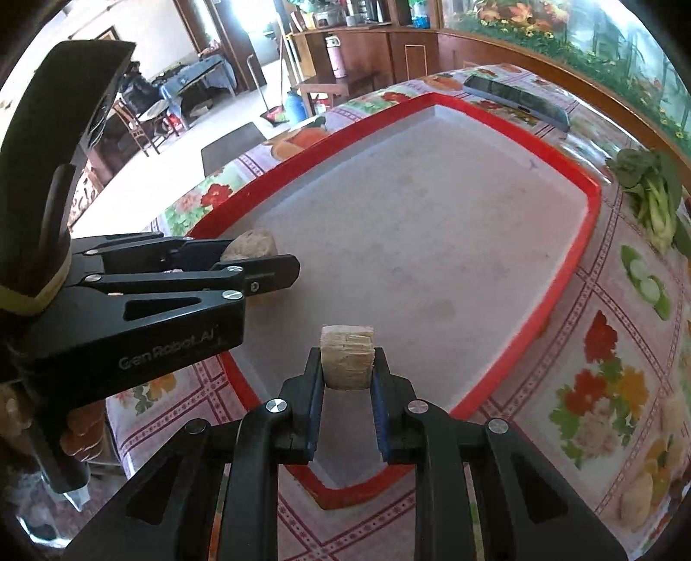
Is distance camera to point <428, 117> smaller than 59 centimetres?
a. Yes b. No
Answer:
a. Yes
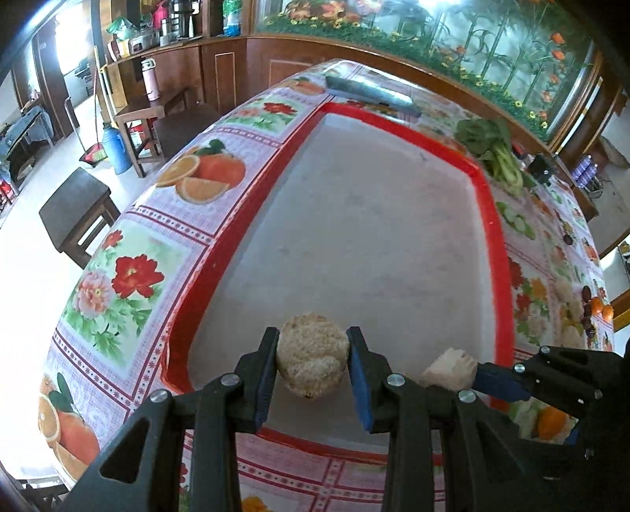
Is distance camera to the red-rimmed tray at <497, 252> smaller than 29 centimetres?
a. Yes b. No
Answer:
a. Yes
